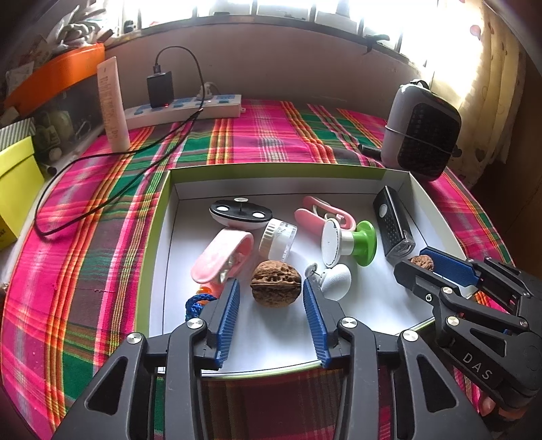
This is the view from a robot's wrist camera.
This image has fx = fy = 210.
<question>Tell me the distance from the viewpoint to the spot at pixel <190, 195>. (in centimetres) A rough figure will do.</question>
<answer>17cm</answer>
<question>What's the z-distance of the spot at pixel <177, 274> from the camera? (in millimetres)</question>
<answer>132mm</answer>
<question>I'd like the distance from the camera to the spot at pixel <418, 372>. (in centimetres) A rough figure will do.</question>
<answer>4cm</answer>
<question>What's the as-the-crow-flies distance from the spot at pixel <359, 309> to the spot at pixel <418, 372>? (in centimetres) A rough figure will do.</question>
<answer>8cm</answer>
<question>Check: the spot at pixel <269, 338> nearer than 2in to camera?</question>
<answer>no</answer>
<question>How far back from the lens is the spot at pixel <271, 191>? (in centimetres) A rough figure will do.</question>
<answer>19cm</answer>
